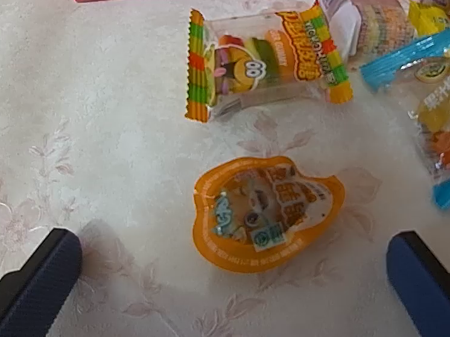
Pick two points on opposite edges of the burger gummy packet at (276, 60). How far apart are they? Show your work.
Physical size ≈ 5.8 cm
Edge pixels: (188, 66), (340, 56)
Size in the image = sqrt((340 - 188)^2 + (66 - 56)^2) = 152 px
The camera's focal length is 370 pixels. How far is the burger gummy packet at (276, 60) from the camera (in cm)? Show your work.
Depth = focal length * physical size / size in the image = 370 * 5.8 / 152 = 14.1 cm
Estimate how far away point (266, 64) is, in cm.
12.9
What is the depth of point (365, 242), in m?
0.114
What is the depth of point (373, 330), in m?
0.098
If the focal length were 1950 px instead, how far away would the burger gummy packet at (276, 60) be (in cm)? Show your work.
Depth = focal length * physical size / size in the image = 1950 * 5.8 / 152 = 74.4 cm
